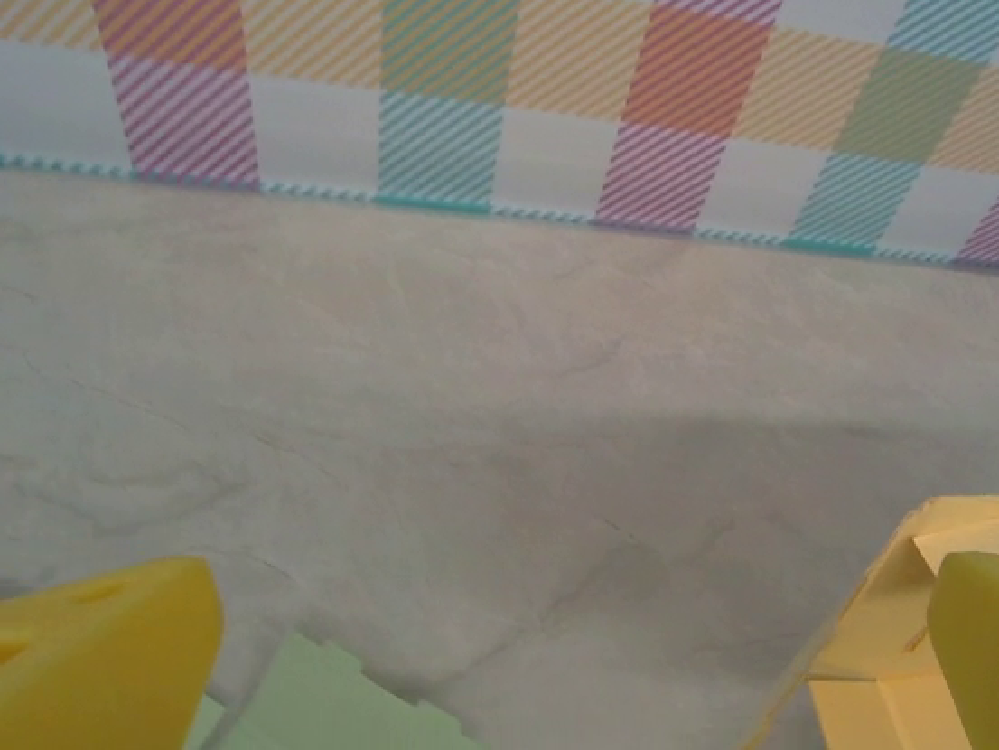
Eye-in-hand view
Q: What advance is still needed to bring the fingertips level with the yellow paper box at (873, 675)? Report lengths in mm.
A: about 99 mm
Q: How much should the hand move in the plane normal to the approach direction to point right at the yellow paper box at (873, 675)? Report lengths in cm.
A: 10.6 cm to the right and 14.4 cm down
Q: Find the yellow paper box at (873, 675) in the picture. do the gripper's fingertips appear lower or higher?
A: higher
